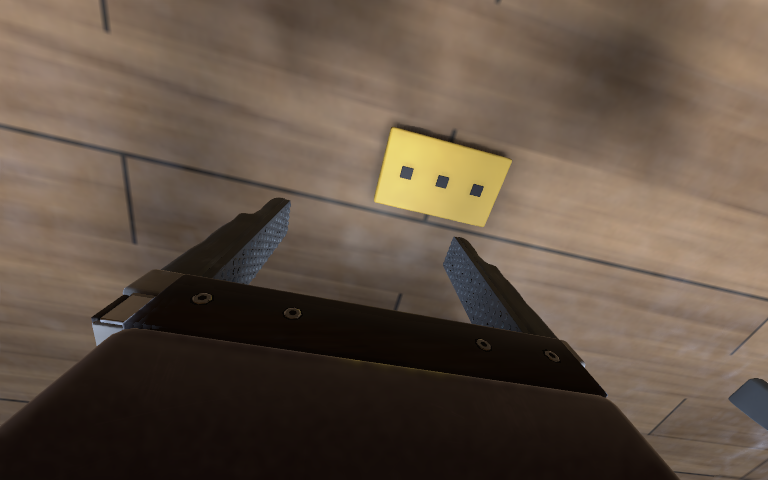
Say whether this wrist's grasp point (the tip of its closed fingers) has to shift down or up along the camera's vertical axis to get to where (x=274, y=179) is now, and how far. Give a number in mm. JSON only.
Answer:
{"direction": "up", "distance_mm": 71}

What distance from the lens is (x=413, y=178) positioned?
0.325 m

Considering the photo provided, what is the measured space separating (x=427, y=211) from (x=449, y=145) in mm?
82

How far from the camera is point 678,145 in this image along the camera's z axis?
336mm

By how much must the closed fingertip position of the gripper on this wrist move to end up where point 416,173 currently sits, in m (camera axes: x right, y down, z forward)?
(0.047, -0.076, 0.137)

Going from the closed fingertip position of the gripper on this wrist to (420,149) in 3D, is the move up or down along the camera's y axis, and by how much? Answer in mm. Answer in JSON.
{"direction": "up", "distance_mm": 101}

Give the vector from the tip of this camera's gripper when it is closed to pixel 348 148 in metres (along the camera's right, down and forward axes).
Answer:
(-0.034, -0.105, 0.136)

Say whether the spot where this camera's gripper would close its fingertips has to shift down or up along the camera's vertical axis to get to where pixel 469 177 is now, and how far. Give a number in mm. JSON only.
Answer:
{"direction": "up", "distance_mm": 72}

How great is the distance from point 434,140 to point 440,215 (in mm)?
91

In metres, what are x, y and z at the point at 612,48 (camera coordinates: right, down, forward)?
(0.246, -0.206, 0.291)

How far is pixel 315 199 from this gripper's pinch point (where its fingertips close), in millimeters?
185

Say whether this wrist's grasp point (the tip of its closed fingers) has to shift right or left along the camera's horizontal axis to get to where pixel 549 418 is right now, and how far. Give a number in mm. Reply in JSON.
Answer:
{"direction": "right", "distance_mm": 42}

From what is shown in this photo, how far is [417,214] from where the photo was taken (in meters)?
0.360

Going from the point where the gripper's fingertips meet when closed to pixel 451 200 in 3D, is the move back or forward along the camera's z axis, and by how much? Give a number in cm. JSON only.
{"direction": "forward", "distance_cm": 15.3}

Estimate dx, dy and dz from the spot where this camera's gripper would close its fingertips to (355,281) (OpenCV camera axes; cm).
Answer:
(-3.4, 6.5, 21.3)

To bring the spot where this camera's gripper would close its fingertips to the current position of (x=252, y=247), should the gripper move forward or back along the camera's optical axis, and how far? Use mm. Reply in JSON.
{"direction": "back", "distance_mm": 66}

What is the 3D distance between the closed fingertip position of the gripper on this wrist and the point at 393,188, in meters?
0.156

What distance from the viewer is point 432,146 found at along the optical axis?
0.311 metres

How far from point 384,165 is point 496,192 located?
14.3 centimetres

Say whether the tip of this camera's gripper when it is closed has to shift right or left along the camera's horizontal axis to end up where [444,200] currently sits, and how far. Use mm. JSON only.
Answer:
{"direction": "right", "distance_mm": 84}
